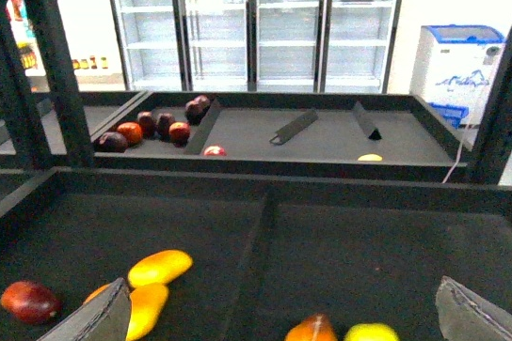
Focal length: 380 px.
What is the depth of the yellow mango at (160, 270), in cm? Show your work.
Actual size ≈ 6.3 cm
Edge pixels: (155, 253), (164, 283)
Size in the image = √((164 − 155)² + (283 − 253)²) = 31 px
Distance from the camera = focal length × actual size / size in the image = 380 × 6.3 / 31 = 77.2 cm
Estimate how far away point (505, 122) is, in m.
0.845
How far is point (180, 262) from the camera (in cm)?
74.1
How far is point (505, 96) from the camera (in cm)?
81.2
